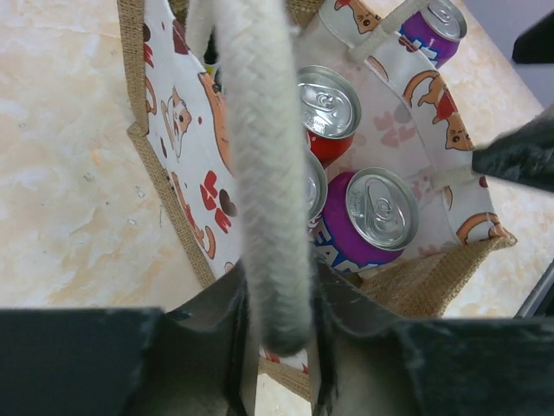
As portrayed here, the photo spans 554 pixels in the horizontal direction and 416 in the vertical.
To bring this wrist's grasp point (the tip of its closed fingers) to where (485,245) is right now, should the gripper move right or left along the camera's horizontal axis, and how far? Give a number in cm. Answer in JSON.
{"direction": "right", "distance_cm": 11.3}

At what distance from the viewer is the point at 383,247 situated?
0.649 ft

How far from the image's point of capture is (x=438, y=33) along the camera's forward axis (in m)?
0.294

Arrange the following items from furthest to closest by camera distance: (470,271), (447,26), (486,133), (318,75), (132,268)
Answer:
(486,133), (447,26), (132,268), (318,75), (470,271)

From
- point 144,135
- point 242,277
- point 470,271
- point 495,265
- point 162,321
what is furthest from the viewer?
point 495,265

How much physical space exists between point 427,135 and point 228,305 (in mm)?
195

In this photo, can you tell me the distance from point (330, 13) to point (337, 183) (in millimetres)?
109

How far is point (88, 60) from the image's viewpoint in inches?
11.38

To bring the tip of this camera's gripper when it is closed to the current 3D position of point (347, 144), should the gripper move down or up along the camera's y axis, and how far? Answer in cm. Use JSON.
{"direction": "up", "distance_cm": 6.0}

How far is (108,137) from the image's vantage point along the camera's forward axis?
0.274 m

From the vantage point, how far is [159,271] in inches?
10.07

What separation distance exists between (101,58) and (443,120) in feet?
0.931

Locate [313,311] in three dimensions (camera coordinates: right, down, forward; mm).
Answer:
(8, 26, 86)

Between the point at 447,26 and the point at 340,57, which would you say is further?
the point at 447,26

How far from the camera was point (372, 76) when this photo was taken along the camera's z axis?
0.778 ft

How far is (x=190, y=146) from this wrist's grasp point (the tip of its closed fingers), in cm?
8.7

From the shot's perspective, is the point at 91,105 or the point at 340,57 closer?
the point at 340,57

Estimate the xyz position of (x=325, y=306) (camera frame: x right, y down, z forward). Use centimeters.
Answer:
(1.1, 2.4, 8.3)

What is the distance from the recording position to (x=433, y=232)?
0.216 meters

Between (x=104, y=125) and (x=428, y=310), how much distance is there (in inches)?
10.73

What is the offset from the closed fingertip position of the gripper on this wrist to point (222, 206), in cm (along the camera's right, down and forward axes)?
(-3.3, -2.0, 3.4)

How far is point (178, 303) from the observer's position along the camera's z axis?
254 mm

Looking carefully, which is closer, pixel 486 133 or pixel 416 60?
pixel 416 60

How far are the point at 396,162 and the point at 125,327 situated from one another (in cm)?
23.4

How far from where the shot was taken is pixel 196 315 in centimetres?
7.5

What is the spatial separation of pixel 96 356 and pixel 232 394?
0.043m

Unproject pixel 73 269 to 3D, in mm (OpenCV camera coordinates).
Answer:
(-147, 43, 236)
